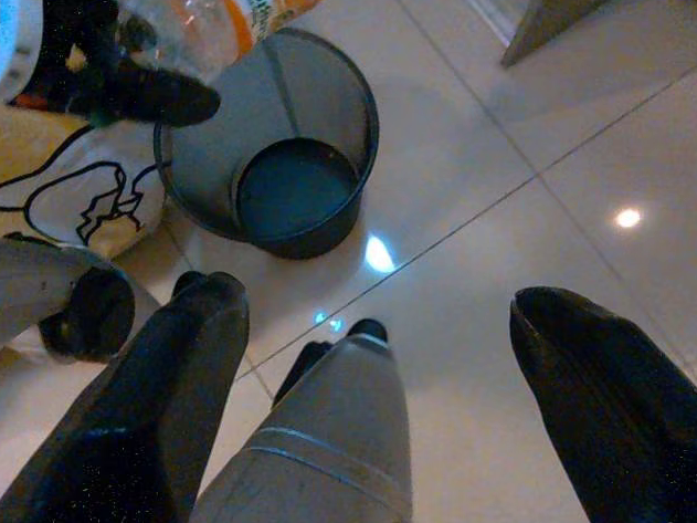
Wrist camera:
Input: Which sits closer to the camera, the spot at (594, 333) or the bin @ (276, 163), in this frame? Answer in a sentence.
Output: For the spot at (594, 333) versus the bin @ (276, 163), closer to the camera is the spot at (594, 333).
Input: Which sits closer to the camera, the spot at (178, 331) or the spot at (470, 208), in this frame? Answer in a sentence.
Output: For the spot at (178, 331) versus the spot at (470, 208), closer to the camera is the spot at (178, 331).
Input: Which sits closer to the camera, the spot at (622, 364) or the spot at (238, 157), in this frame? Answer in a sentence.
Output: For the spot at (622, 364) versus the spot at (238, 157), closer to the camera is the spot at (622, 364).
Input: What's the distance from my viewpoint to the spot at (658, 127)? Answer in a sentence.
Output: The image puts the spot at (658, 127) at a depth of 69.2 cm.
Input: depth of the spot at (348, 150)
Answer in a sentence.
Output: Looking through the camera, the spot at (348, 150) is about 68.3 cm away.
